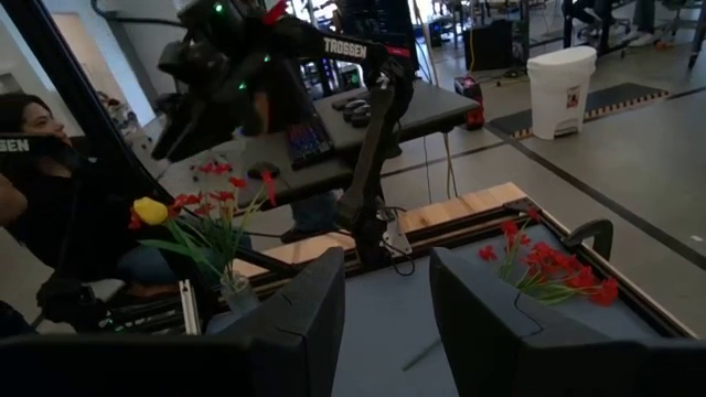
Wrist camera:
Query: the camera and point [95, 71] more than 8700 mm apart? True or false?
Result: false
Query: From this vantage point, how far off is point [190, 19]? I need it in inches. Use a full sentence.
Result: The z-distance from the camera to point [190, 19] is 16.9 in.
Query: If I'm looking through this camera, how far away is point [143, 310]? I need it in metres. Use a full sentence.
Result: The camera is separated from point [143, 310] by 0.779 m.
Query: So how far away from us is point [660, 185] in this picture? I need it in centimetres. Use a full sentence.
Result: The distance from the camera to point [660, 185] is 212.6 cm.
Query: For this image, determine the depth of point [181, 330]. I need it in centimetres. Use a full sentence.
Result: Point [181, 330] appears at a camera distance of 73.9 cm.
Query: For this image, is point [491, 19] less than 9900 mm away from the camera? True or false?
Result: true
